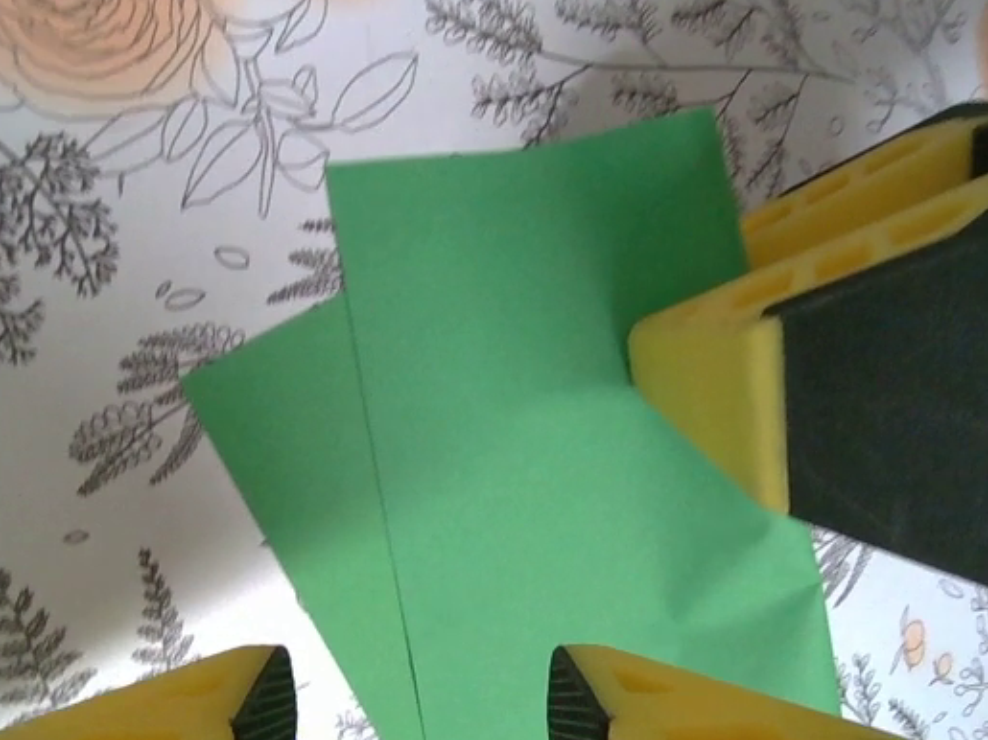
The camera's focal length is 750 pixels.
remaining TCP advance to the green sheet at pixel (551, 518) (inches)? The green sheet at pixel (551, 518) is 2.2 inches ahead.
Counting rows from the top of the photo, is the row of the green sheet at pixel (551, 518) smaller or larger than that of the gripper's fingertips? The row number is smaller for the green sheet at pixel (551, 518).
